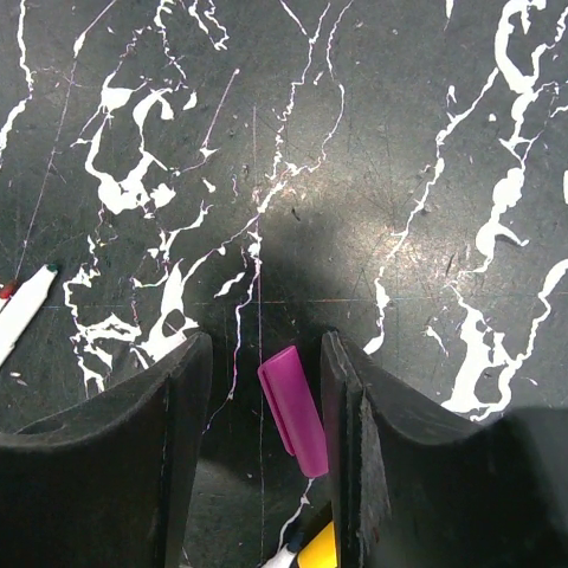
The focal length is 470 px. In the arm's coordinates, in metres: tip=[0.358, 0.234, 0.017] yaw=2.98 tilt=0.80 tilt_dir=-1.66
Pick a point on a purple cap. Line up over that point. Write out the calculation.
Purple cap: at (283, 379)
Going straight down, the gripper lands at: (266, 338)
Gap right in the image ≈ 0.006 m
Gap up in the image ≈ -0.012 m
Image right, in the arm's axes = (cos(yaw), sin(yaw)) = (cos(2.98), sin(2.98)) = (-0.987, 0.161)
Image up, in the arm's axes = (-sin(yaw), cos(yaw)) = (-0.161, -0.987)
Move = gap right · image right + gap up · image up = 0.006 · (-0.987, 0.161) + (-0.012) · (-0.161, -0.987) = (-0.004, 0.013) m
Target = tip + move = (0.358, 0.234) + (-0.004, 0.013) = (0.354, 0.247) m
Distance to move = √((-0.004)² + 0.013²) = 0.014 m
Lined up before moving (within 0.02 m)? 0.014 < 0.02, so yes
